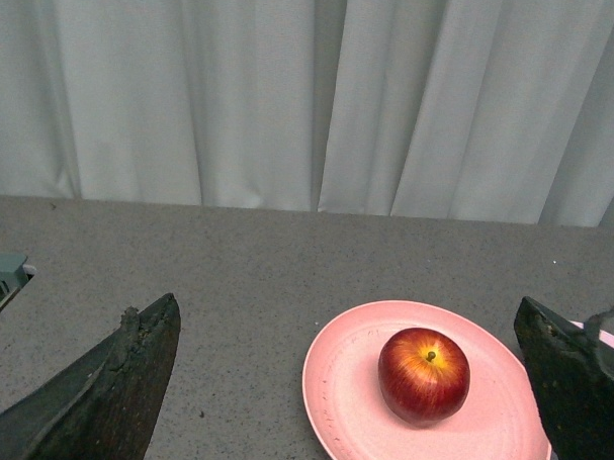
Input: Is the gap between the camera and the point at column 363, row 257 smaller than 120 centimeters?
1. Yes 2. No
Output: 1.
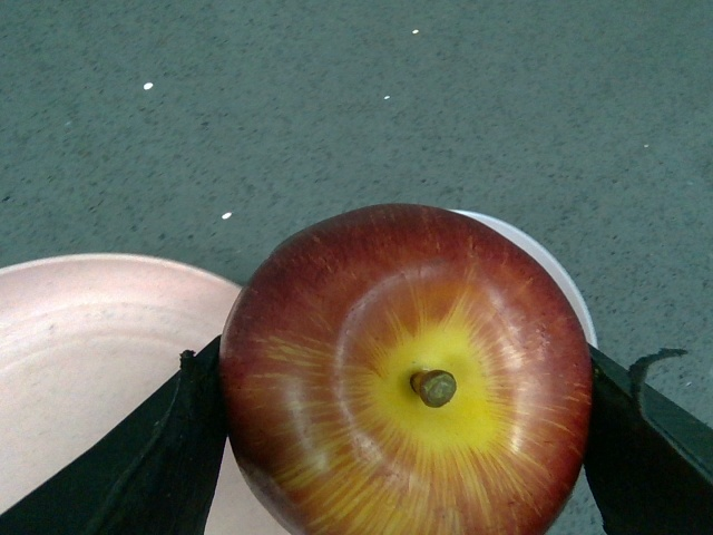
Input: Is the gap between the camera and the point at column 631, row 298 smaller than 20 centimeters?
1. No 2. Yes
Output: 1.
